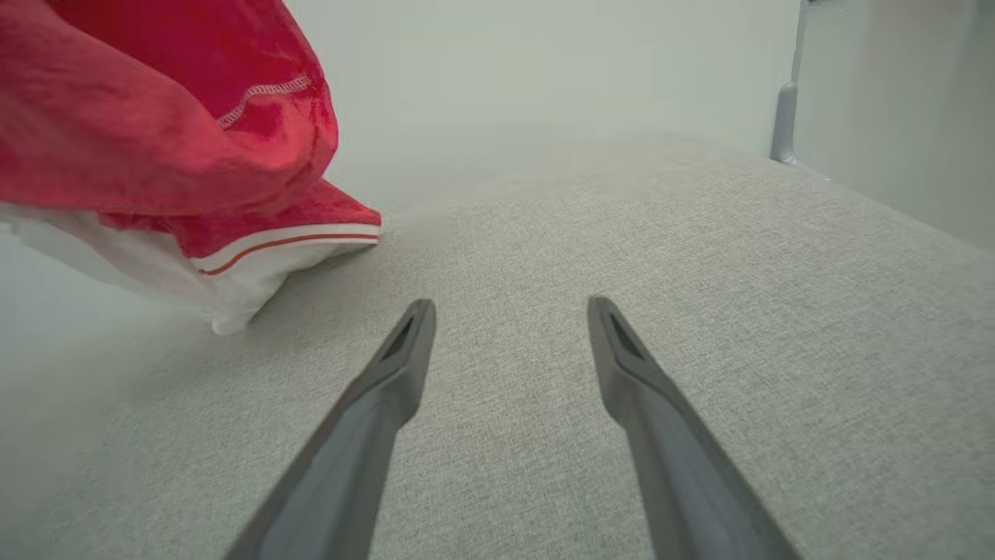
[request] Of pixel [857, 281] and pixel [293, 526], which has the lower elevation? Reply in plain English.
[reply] It's pixel [857, 281].
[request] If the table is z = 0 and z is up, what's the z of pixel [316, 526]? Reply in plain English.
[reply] Its height is 114 mm.
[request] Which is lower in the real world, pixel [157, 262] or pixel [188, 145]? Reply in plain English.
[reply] It's pixel [157, 262].
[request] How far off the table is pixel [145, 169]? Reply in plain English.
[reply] It's 142 mm up.
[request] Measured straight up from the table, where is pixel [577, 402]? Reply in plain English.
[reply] Its height is 0 mm.
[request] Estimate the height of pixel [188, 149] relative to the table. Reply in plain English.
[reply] Its height is 142 mm.
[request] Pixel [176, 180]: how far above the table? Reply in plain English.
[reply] Its height is 133 mm.
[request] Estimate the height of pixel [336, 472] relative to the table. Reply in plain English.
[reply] Its height is 113 mm.
